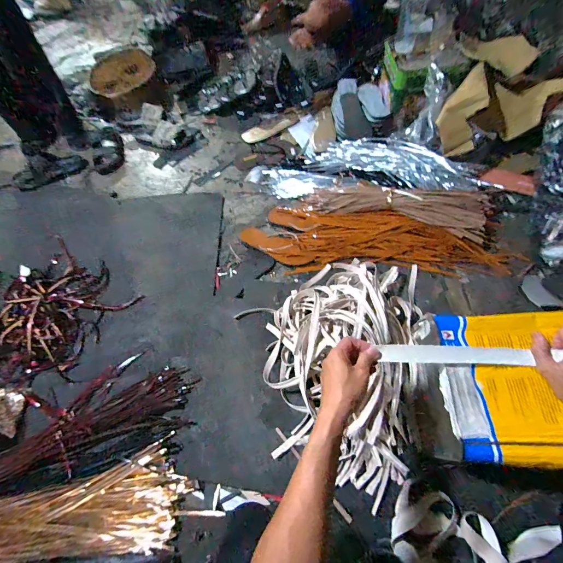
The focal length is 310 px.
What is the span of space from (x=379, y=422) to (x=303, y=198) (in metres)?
0.703

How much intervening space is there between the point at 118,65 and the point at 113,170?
534 millimetres

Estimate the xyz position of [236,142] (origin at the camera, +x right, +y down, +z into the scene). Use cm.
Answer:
(-17.9, -55.6, 122.8)

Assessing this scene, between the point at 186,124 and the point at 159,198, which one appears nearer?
the point at 159,198

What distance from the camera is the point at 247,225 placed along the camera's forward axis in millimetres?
1019

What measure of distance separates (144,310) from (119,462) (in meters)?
0.389

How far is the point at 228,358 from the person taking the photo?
2.586 feet

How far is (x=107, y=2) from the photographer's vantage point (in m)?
1.986

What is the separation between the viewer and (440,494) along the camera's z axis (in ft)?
1.952

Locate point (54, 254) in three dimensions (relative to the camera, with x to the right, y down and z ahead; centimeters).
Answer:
(-76.3, -9.1, 102.7)

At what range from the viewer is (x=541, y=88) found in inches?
37.45

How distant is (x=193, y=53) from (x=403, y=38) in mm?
921

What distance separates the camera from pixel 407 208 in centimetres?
89.9

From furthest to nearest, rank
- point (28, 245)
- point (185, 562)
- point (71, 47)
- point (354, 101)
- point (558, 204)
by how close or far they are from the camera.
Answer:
point (71, 47), point (354, 101), point (28, 245), point (558, 204), point (185, 562)

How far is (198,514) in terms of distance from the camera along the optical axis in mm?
653

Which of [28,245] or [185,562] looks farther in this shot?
[28,245]

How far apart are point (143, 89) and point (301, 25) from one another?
73.5 centimetres

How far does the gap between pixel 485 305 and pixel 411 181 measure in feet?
1.446

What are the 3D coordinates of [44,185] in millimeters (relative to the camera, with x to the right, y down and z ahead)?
(-959, -388, 1238)

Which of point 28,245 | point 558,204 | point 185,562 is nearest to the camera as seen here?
point 185,562

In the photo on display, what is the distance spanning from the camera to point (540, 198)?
0.871m

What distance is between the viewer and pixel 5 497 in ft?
2.203

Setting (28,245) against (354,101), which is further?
(354,101)
